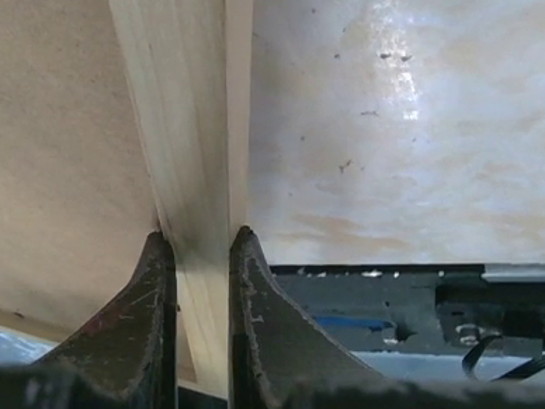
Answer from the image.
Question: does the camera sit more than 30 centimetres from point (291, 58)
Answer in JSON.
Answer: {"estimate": false}

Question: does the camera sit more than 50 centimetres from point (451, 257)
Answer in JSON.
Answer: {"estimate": false}

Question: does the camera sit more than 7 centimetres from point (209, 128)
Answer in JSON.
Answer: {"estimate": true}

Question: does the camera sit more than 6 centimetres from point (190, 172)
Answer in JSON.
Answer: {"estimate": true}

